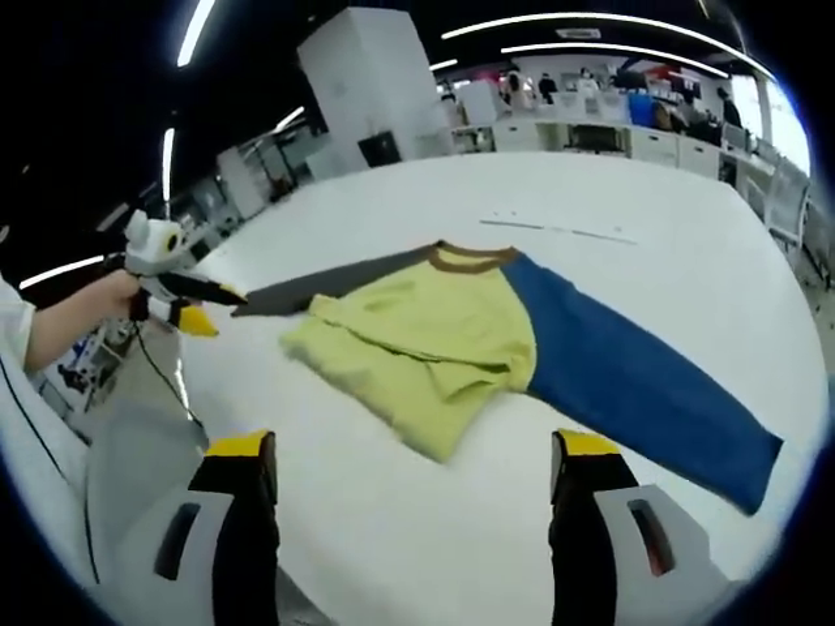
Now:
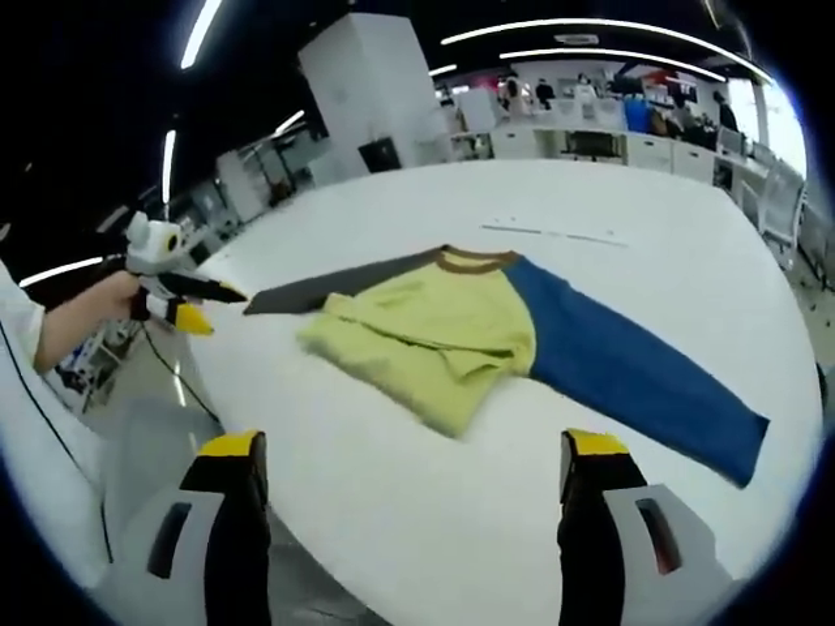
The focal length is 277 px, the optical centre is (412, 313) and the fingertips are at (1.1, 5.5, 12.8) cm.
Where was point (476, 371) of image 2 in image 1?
[467, 388]
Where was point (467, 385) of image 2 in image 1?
[457, 403]
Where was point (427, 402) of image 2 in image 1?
[411, 421]
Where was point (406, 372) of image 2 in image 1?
[389, 386]
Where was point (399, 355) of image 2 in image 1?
[384, 366]
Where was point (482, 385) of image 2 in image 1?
[473, 403]
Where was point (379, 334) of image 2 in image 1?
[363, 341]
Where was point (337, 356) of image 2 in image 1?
[318, 364]
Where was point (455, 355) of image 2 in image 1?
[445, 368]
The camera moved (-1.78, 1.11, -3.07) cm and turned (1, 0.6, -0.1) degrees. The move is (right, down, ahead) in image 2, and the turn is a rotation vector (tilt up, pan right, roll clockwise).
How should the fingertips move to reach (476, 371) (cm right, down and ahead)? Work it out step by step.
Match in image 1: (467, 388)
Lens distortion: small
With the camera's turn undone = (467, 388) rotated by (-1, -0.6, 0.1) degrees = (464, 393)
Parallax in y = 393 − 371 = 22 px
Pixels from centre = 393 − 313 = 80 px
Depth = (focal length × move down − pixels from centre × move ahead) ÷ parallax = (277 × 1.11 − 80 × (-3.07)) ÷ 22 = (307.47 − (-245.6)) ÷ 22 = 553.07 ÷ 22 = 25.1 cm
Right of the camera ≈ 5.9 cm
Down from the camera ≈ 5.4 cm
From the fingertips = (right, down, depth) − fingertips = (5.9, 5.4, 25.1) − (1.1, 5.5, 12.8) = (4.8, -0.1, 12.3) cm
Between the fingers? no
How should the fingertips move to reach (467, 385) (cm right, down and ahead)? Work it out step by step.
Match in image 1: (457, 403)
Lens distortion: too large to triangulate
Depth ≈ 24.9 cm
Right of the camera ≈ 5.1 cm
Down from the camera ≈ 6.7 cm
From the fingertips = (right, down, depth) − fingertips = (5.1, 6.7, 24.9) − (1.1, 5.5, 12.8) = (4.0, 1.2, 12.1) cm
Between the fingers? no
